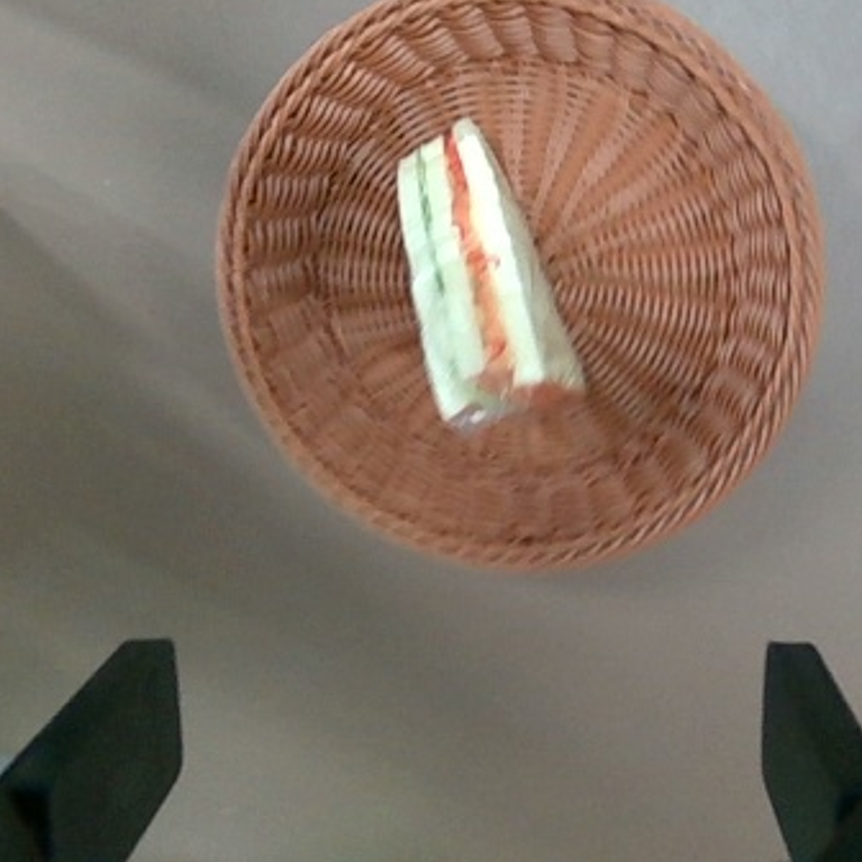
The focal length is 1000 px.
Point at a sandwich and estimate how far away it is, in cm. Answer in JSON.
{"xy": [478, 278], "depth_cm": 43.8}
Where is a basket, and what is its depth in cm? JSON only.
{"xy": [688, 221], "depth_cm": 50.5}
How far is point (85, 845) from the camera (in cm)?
11.8
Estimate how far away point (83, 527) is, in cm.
59.2
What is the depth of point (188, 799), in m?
0.633
